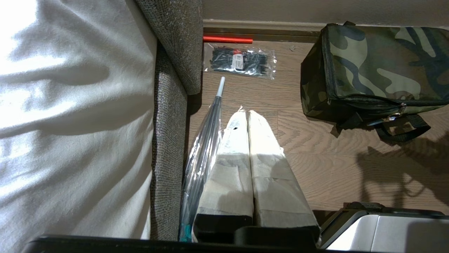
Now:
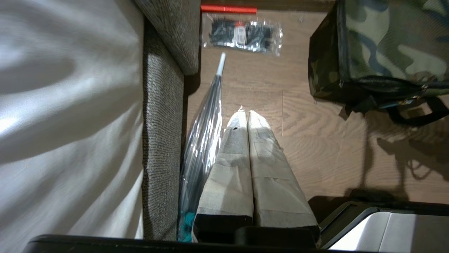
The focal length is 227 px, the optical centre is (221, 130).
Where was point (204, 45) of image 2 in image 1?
[205, 69]
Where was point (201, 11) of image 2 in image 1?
[203, 40]
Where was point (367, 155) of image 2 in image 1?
[359, 170]
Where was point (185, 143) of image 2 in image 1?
[186, 159]
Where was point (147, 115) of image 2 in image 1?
[156, 124]
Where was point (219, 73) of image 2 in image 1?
[219, 94]
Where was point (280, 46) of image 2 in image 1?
[274, 71]
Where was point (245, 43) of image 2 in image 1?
[243, 68]
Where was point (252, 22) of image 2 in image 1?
[248, 50]
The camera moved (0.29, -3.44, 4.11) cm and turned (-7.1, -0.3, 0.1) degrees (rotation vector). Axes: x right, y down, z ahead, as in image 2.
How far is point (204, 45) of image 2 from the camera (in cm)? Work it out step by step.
Match in image 1: (205, 69)
Lens distortion: small
Corrected for the turn = (205, 69) rotated by (7.1, 0.3, -0.1) degrees = (205, 38)
Parallax in y = 38 − 45 = -7 px, too small to triangulate
Depth by eye ≈ 67.2 cm
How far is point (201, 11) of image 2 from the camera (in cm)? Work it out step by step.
Match in image 1: (203, 40)
Lens distortion: small
Corrected for the turn = (203, 40) rotated by (7.1, 0.3, -0.1) degrees = (203, 6)
Parallax in y = 6 − 11 = -5 px, too small to triangulate
Depth by eye ≈ 66.4 cm
